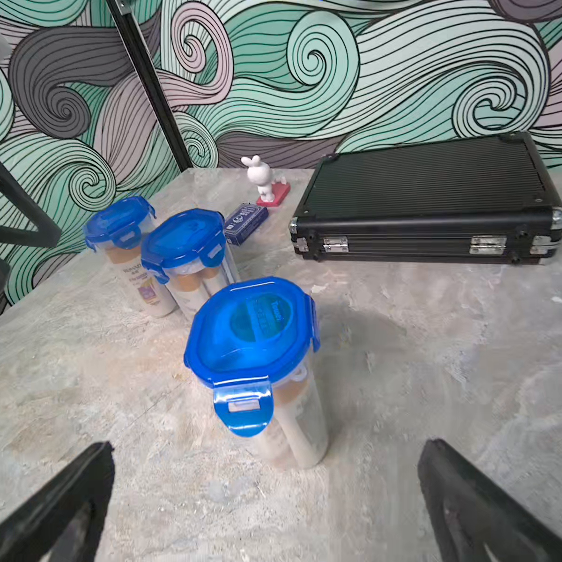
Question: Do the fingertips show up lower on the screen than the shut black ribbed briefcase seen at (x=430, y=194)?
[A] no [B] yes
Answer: B

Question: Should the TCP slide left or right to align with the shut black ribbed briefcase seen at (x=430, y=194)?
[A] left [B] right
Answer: B

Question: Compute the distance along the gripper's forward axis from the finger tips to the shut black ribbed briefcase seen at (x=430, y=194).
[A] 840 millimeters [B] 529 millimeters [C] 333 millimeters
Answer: C

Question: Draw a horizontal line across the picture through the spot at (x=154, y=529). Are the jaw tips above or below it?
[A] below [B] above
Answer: B

